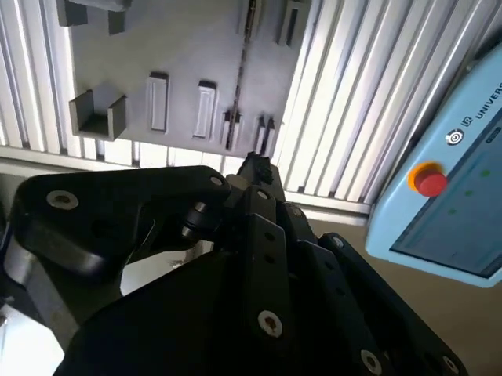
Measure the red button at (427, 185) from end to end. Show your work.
Physical span ≈ 2.8 cm
Opposite edges: (420, 193), (440, 172)
Span in pixels = sqrt((440 - 420)^2 + (193 - 172)^2) = 29 px
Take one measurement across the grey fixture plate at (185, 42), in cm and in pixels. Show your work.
Physical span ≈ 20.9 cm
Opposite edges: (76, 77), (291, 77)
Span in pixels = 291 - 76 = 215 px
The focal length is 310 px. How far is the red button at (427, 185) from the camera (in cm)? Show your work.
Distance = focal length * physical span / span in pixels = 310 * 2.8 / 29 = 29.9 cm
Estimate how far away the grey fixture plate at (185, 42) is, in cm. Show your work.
Distance = focal length * physical span / span in pixels = 310 * 20.9 / 215 = 30.1 cm
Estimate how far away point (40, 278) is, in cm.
6.6
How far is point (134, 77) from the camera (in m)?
0.298
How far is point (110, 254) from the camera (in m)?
0.066
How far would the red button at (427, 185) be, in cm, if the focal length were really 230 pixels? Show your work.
Distance = focal length * physical span / span in pixels = 230 * 2.8 / 29 = 22.2 cm
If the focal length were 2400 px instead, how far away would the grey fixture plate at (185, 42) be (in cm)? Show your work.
Distance = focal length * physical span / span in pixels = 2400 * 20.9 / 215 = 233.3 cm
